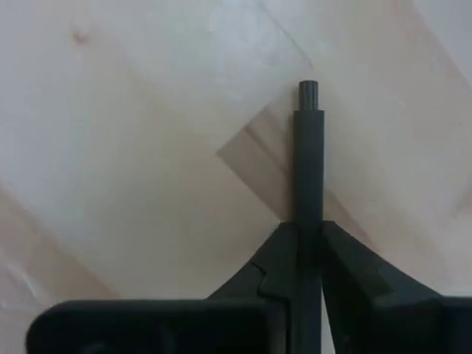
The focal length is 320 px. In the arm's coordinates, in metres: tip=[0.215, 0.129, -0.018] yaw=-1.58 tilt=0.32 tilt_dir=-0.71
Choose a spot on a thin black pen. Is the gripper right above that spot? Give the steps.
Thin black pen: pixel (309, 162)
Going straight down, the gripper lands at: (304, 233)
Offset right in the picture ≈ -0.001 m
Offset up in the picture ≈ 0.024 m
Picture right, in the arm's axes = (cos(yaw), sin(yaw)) = (cos(-1.58), sin(-1.58)) = (-0.009, -1.000)
Picture up, in the arm's axes = (-sin(yaw), cos(yaw)) = (1.000, -0.009)
Move = offset right × picture right + offset up × picture up = -0.001 × (-0.009, -1.000) + 0.024 × (1.000, -0.009) = (0.024, 0.001) m
New position = tip + move = (0.215, 0.129) + (0.024, 0.001) = (0.239, 0.130) m
Length of the move = √(0.024² + 0.001²) = 0.024 m
Lined up (within 0.02 m)? 0.024 ≥ 0.02, so no
